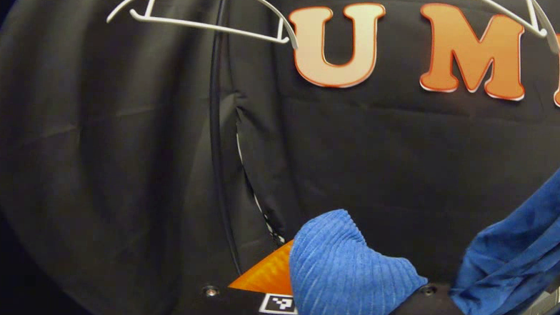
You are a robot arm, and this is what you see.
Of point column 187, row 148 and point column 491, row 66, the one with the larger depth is point column 187, row 148.
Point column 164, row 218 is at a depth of 0.629 m.
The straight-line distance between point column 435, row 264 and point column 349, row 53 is 0.974 m.
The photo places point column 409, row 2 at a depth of 0.428 m.
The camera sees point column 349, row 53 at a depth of 0.586 m.
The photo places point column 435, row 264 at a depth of 0.682 m.
